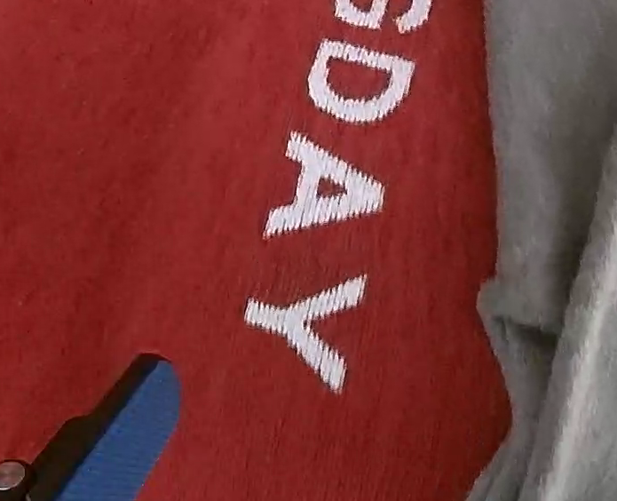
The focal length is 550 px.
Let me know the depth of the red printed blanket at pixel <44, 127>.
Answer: 15.6 cm
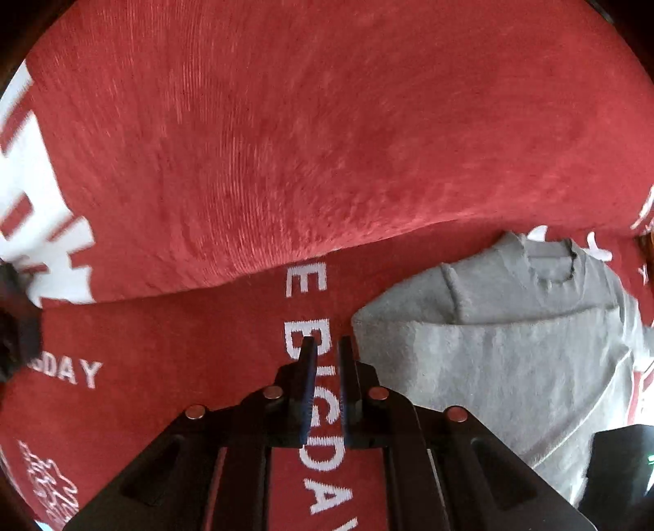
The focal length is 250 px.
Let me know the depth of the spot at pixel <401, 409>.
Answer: 7.4 cm
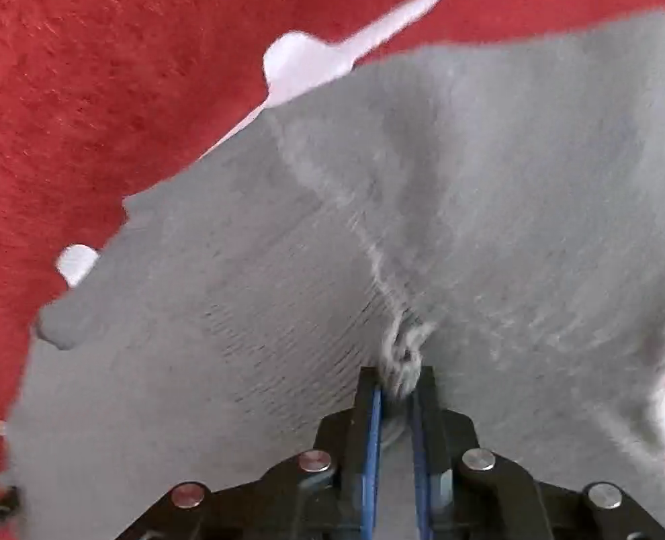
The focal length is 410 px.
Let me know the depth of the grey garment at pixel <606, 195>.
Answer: 10.3 cm
